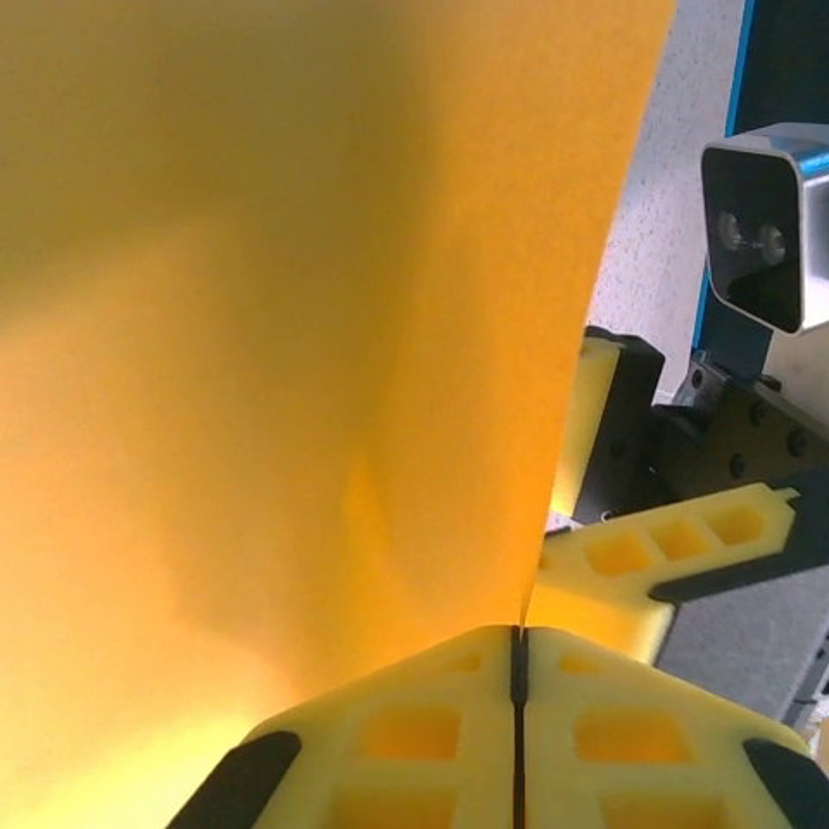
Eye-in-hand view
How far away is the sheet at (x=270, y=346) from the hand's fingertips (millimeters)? About 76 mm straight-line.
